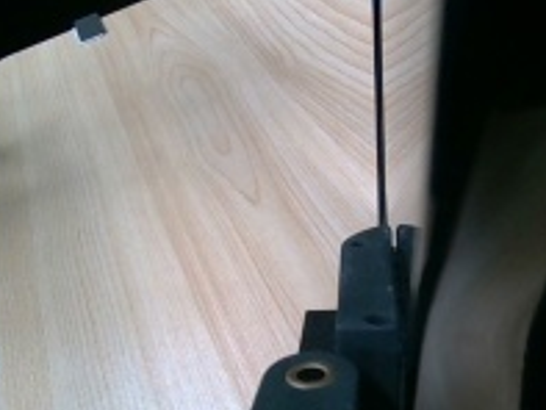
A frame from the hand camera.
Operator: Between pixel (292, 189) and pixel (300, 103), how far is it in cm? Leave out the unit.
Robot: 7.1
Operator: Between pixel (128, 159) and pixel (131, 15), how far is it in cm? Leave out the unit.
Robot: 20.9
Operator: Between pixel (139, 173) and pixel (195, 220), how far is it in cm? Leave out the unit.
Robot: 6.1
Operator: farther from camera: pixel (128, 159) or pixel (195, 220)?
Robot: pixel (128, 159)
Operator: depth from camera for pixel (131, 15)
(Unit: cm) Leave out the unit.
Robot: 50.8
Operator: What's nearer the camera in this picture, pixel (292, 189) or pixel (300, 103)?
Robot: pixel (292, 189)
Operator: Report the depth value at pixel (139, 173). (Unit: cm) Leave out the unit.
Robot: 33.1
